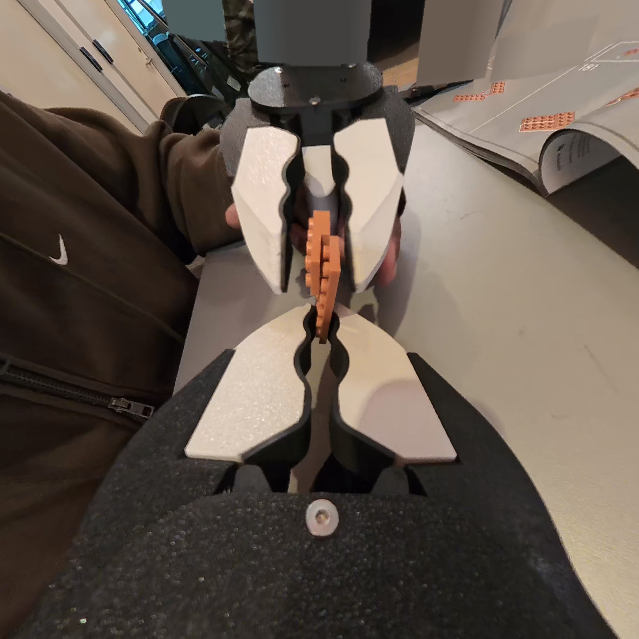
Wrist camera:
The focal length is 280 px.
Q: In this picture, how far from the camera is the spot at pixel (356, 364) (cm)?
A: The estimated depth of the spot at pixel (356, 364) from the camera is 9 cm.
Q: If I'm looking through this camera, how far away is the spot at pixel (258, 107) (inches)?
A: The spot at pixel (258, 107) appears at a camera distance of 6 in.
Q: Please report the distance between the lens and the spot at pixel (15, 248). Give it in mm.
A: The depth of the spot at pixel (15, 248) is 195 mm.
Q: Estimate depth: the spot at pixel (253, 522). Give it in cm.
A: Relative to the camera, the spot at pixel (253, 522) sits at a depth of 5 cm.
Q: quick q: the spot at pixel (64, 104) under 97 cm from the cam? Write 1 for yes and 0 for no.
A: 0
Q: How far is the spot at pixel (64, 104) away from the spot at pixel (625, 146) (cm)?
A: distance from the spot at pixel (64, 104) to the spot at pixel (625, 146) is roughly 313 cm
